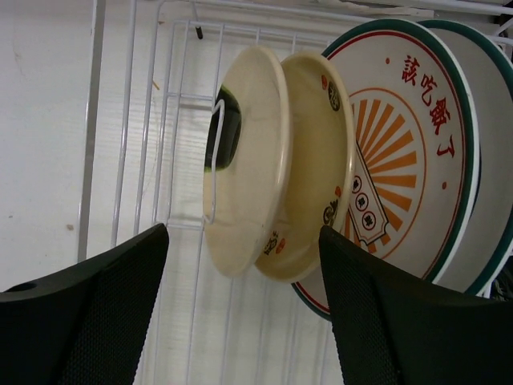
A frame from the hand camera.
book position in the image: Not in this picture
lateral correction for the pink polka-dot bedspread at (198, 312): No pink polka-dot bedspread visible
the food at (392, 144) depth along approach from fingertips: Can't see any food
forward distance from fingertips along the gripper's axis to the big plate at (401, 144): 0.046 metres
